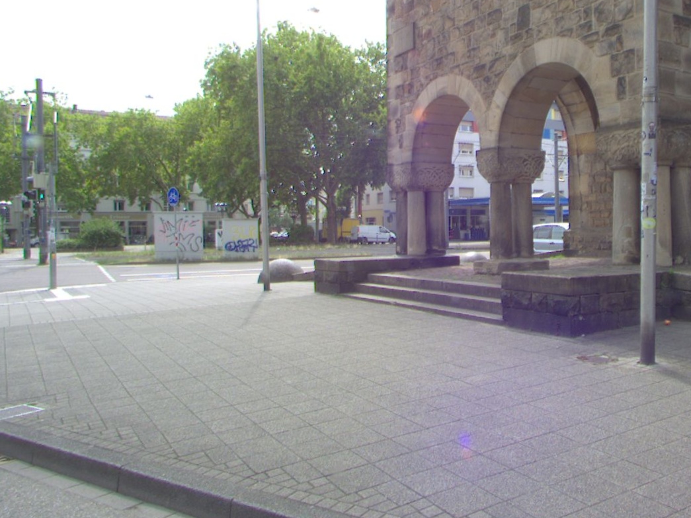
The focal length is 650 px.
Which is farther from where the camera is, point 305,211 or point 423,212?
point 305,211

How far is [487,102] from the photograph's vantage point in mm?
10828

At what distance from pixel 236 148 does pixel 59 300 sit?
47.4 meters

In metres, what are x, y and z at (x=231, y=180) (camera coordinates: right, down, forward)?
(-10.13, -6.95, 61.02)

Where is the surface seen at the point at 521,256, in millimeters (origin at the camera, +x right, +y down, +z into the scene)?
(3080, -47, 11072)

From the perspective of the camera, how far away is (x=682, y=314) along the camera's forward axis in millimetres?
7626

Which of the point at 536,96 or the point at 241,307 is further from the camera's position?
the point at 241,307

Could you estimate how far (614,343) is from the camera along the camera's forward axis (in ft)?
22.0

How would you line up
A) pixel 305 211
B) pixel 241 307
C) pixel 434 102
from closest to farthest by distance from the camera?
pixel 241 307
pixel 434 102
pixel 305 211

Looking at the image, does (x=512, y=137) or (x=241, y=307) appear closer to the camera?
(x=512, y=137)

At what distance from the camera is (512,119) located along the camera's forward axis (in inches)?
418

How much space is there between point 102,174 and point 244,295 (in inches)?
3019

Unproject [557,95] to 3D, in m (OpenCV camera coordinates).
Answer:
(3.61, -2.67, 10.60)

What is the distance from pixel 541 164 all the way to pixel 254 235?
71.8ft

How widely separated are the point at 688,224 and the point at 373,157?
51.0m

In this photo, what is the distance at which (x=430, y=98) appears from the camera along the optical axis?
1243 centimetres

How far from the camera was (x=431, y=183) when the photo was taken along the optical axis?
1328 centimetres

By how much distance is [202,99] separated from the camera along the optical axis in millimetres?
81829

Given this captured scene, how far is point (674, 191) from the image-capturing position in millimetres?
8179

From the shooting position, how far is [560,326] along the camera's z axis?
23.5 ft

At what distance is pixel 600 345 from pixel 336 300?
5.81 metres

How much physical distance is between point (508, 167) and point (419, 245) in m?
3.17

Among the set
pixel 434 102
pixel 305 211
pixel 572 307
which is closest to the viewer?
pixel 572 307
